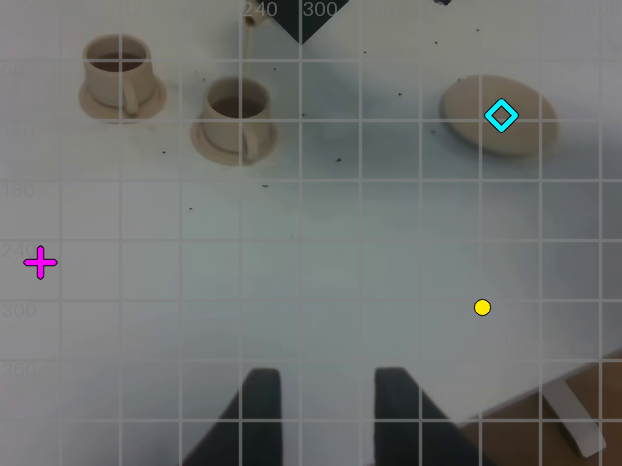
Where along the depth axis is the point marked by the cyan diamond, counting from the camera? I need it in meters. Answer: 0.542
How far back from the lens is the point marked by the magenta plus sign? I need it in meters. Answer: 0.395
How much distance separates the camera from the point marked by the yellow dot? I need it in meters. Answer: 0.414
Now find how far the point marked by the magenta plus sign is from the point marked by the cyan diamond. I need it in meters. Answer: 0.402
